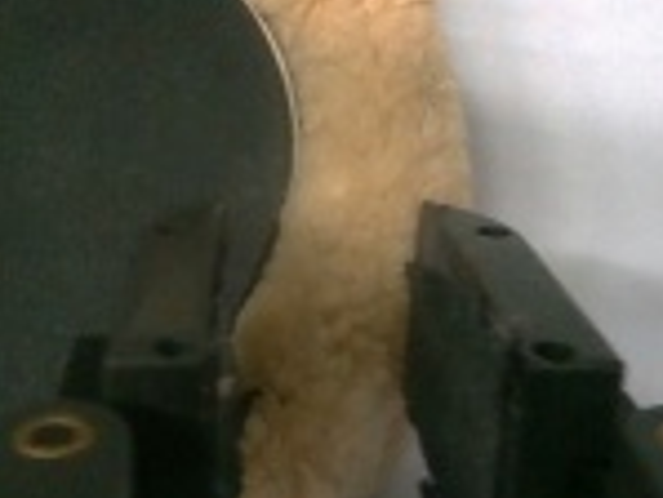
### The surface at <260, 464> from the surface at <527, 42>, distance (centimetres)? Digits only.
8.9

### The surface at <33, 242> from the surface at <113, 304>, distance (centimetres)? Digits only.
2.0

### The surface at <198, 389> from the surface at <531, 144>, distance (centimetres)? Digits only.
8.6

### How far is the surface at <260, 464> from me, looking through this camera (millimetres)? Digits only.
91

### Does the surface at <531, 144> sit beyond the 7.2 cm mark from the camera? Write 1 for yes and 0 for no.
1

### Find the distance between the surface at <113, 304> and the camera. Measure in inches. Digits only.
3.9

